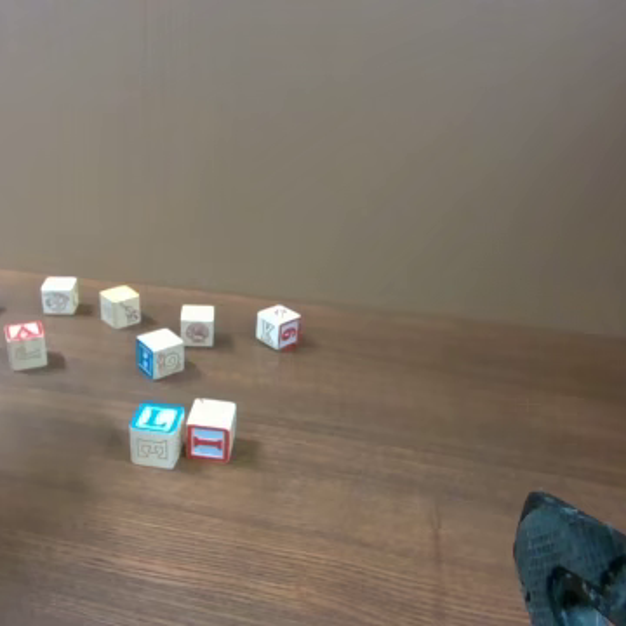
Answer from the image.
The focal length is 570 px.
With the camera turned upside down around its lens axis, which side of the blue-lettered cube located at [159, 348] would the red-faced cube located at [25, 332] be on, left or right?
Right.
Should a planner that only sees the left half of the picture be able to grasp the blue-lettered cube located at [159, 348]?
Yes.
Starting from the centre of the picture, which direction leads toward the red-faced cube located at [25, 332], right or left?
Left.
